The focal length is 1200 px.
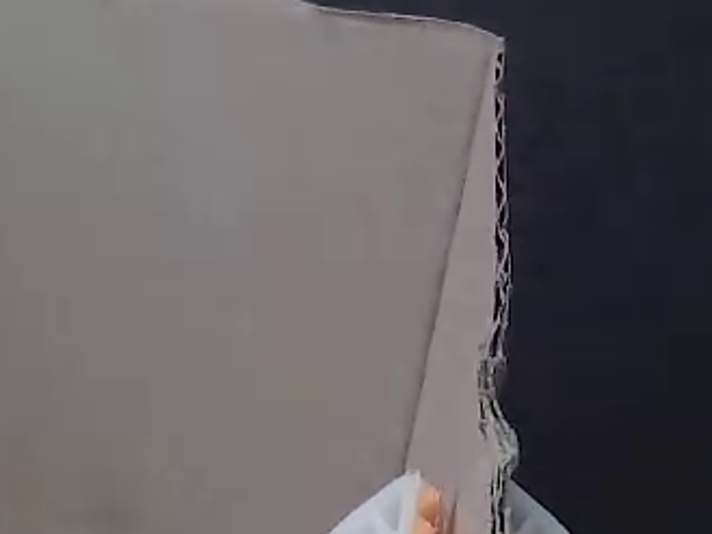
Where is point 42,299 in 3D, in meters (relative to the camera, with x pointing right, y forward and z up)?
(-0.056, 0.205, -0.005)

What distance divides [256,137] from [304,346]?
0.034m

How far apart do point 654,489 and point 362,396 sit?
12.6cm

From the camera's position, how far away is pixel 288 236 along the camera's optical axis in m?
0.186

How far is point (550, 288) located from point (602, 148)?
45 millimetres

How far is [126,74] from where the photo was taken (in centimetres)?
19.7

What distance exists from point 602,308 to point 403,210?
0.459 ft

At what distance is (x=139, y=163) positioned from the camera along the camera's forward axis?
0.197m

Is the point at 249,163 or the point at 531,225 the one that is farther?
the point at 531,225

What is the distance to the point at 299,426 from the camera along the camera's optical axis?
0.610ft

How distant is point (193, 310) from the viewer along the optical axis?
193 mm

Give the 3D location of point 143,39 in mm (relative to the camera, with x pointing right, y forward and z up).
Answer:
(-36, 196, 39)

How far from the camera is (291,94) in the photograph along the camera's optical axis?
0.609 feet

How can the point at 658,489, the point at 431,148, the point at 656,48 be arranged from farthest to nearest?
the point at 656,48 → the point at 658,489 → the point at 431,148

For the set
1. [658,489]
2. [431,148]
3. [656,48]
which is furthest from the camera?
[656,48]

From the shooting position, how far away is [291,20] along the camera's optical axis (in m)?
0.186

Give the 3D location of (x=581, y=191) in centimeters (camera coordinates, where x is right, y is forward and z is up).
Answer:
(6.1, 32.3, 2.1)

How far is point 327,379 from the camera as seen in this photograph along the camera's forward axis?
184 millimetres

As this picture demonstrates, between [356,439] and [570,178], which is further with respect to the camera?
[570,178]

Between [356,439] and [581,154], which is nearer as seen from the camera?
[356,439]

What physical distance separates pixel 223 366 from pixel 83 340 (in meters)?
0.028

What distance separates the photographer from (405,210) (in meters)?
0.179
